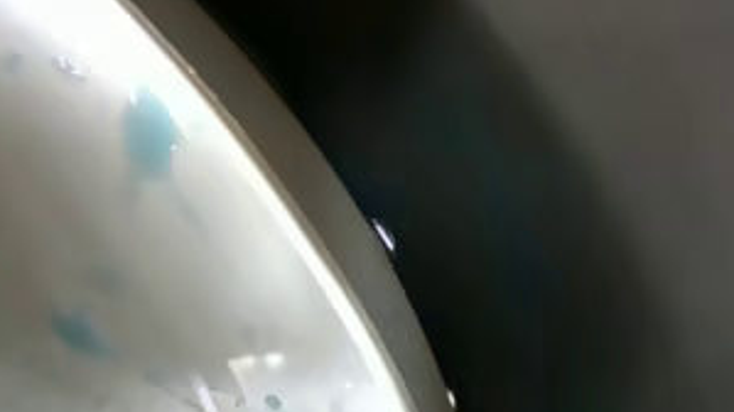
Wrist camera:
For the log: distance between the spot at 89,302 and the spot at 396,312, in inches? 2 inches
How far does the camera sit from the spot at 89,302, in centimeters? 11 centimeters
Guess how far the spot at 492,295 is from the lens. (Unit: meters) 0.08 meters
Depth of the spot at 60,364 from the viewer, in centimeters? 11 centimeters
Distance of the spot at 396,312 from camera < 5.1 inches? yes
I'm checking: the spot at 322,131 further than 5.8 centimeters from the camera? yes
